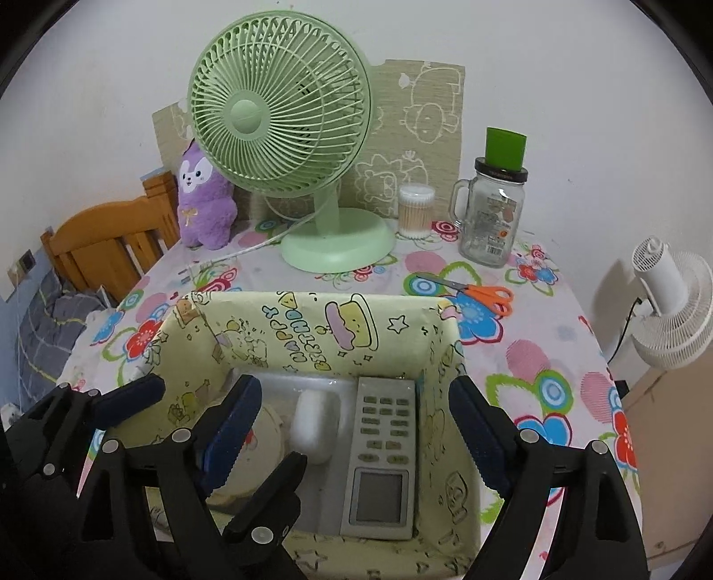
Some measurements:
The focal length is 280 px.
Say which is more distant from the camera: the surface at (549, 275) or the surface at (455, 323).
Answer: Out of the surface at (549, 275) and the surface at (455, 323), the one further from the camera is the surface at (549, 275).
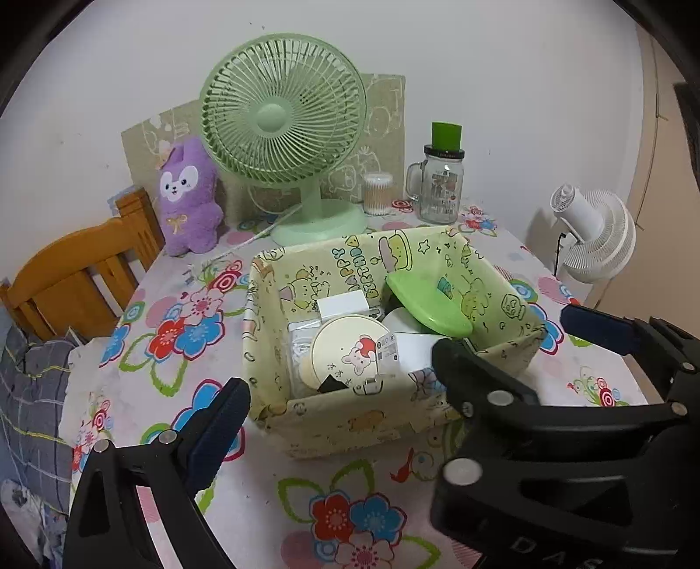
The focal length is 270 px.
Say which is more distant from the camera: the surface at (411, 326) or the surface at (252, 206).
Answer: Out of the surface at (411, 326) and the surface at (252, 206), the one further from the camera is the surface at (252, 206).
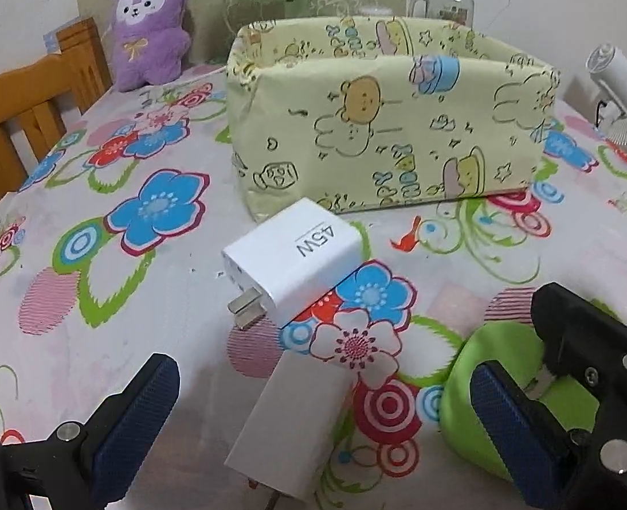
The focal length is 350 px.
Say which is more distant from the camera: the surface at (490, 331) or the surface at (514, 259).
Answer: Out of the surface at (490, 331) and the surface at (514, 259), the one further from the camera is the surface at (514, 259).
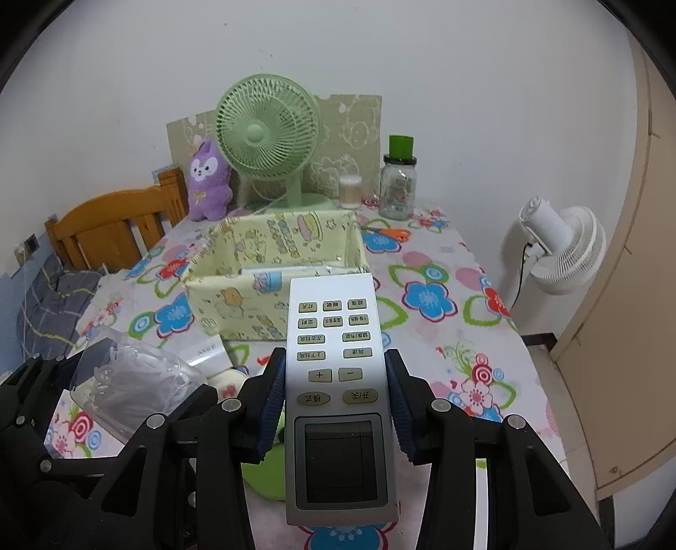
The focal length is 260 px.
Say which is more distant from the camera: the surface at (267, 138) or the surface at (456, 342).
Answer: Out of the surface at (267, 138) and the surface at (456, 342), the one further from the camera is the surface at (267, 138).
